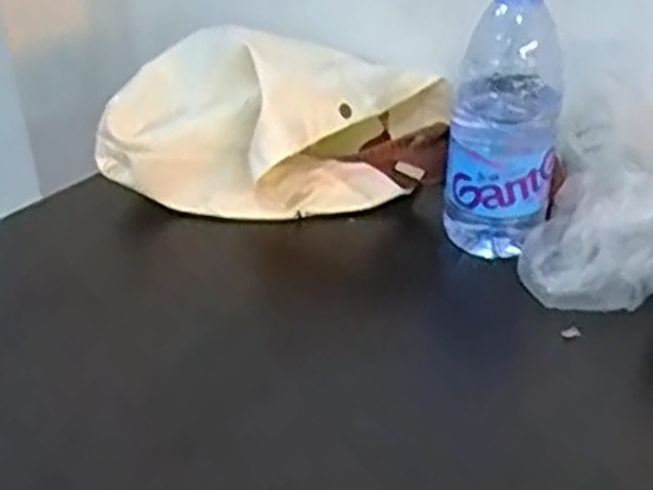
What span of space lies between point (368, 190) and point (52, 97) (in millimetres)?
570

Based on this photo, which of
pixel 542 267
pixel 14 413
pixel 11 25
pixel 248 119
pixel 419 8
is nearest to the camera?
pixel 14 413

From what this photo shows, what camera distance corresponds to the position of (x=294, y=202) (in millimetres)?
663

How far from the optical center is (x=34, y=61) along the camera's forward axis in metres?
1.079

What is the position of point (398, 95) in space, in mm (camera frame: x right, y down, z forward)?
(59, -124, 743)

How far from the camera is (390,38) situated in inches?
49.88

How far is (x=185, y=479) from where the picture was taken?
506mm

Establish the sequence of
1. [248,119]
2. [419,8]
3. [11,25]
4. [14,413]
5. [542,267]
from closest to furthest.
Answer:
[14,413], [542,267], [248,119], [11,25], [419,8]

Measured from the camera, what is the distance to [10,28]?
3.491 ft

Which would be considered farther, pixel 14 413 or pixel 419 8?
pixel 419 8

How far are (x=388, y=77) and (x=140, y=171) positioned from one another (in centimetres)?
22.5

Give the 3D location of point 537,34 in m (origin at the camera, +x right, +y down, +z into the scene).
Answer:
(0.133, -0.132, 0.568)

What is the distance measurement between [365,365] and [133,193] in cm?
23.9

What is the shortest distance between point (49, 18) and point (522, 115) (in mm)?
698

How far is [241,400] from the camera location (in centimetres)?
55.8

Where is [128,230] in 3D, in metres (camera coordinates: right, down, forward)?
(-0.148, -0.011, 0.664)

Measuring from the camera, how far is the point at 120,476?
49.8cm

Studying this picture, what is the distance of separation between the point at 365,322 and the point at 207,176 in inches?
6.39

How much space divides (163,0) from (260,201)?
0.506m

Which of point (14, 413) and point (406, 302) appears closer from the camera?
point (14, 413)

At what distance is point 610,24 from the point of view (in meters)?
1.252

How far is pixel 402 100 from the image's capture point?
0.742 metres
